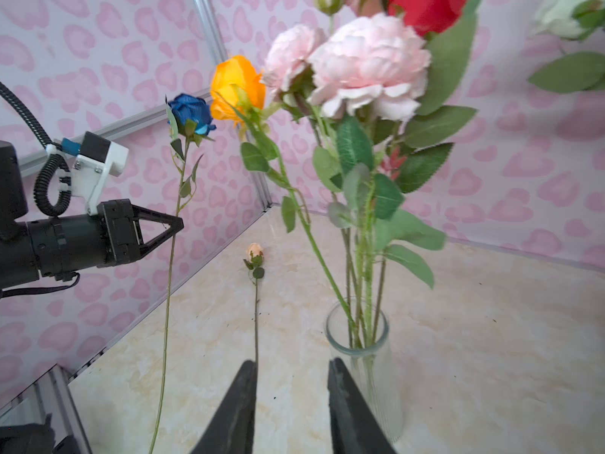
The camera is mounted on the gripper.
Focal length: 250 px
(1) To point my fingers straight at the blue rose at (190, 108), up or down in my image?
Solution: Up from the camera's view.
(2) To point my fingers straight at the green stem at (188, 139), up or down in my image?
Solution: Up from the camera's view.
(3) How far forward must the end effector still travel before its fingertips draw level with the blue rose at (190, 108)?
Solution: 31.9 centimetres in the pointing direction.
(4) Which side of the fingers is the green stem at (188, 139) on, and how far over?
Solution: 14.0 centimetres to the left.
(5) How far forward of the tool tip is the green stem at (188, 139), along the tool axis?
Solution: Looks like 31.2 centimetres.
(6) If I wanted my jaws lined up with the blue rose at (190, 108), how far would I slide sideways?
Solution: Maybe 13.2 centimetres to the left.
